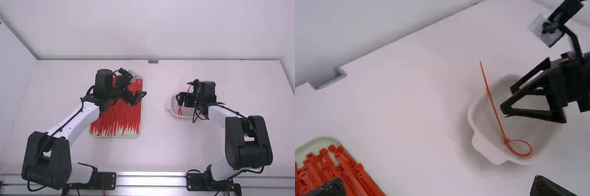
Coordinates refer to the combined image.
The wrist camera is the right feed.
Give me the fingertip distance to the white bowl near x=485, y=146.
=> I'd put it at 211 millimetres.
